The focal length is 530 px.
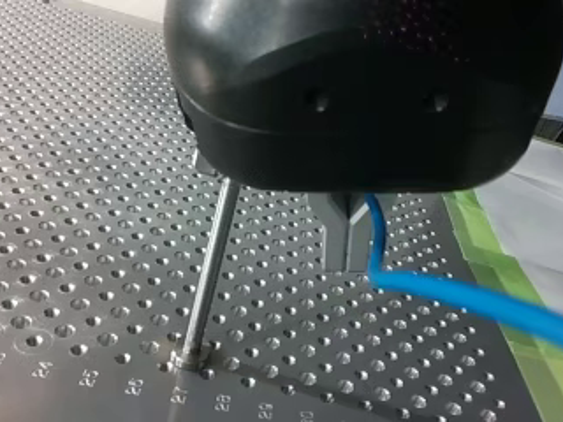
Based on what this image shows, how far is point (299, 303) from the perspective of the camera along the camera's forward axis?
0.32 meters

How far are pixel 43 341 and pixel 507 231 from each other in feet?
1.34

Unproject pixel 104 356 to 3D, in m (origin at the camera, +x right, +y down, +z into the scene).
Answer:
(-0.082, 0.068, 0.252)

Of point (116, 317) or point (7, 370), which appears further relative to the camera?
point (116, 317)

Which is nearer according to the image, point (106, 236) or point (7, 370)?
point (7, 370)

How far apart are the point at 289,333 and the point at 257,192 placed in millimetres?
158

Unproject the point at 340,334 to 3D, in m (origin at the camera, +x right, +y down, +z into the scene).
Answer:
(0.035, 0.073, 0.310)

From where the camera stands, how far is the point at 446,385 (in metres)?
0.29

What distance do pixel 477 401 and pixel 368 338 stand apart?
0.07m

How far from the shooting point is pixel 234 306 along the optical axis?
304mm

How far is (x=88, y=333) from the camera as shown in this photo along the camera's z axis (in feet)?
0.86

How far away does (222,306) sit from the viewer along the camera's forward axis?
30.1cm

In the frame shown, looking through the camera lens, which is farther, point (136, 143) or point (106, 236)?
point (136, 143)

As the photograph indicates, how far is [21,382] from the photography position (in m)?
0.23

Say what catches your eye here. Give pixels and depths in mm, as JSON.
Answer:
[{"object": "thin upright post", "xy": [212, 264], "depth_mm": 234}]

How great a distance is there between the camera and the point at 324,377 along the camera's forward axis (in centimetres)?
27.4

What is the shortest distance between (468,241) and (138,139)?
0.962 feet

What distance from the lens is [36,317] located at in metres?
0.26
